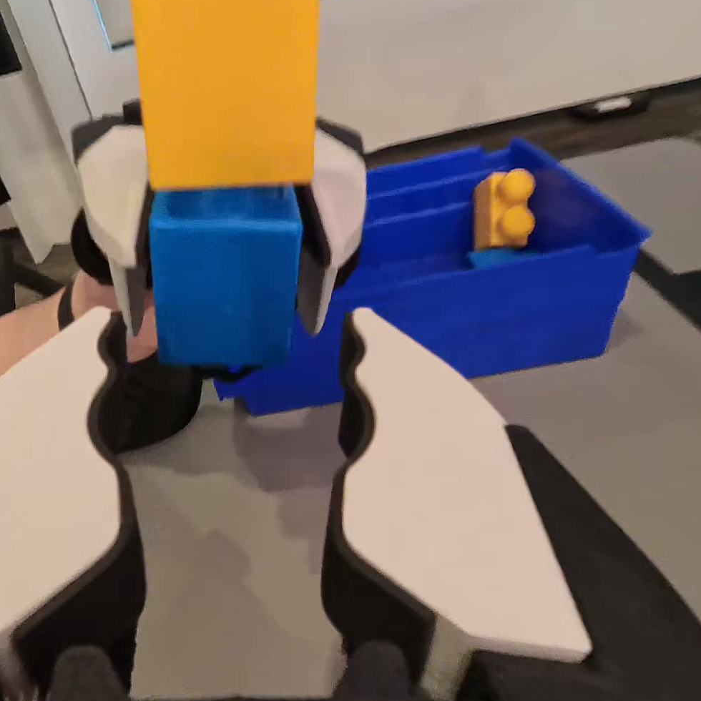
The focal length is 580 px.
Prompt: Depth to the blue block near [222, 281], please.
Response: about 4.9 inches

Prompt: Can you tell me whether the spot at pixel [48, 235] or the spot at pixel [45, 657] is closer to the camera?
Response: the spot at pixel [45, 657]

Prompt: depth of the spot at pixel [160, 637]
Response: about 12.3 inches

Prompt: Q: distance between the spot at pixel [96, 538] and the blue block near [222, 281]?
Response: about 2.7 inches

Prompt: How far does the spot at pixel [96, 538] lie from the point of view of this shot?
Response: about 2.7 inches

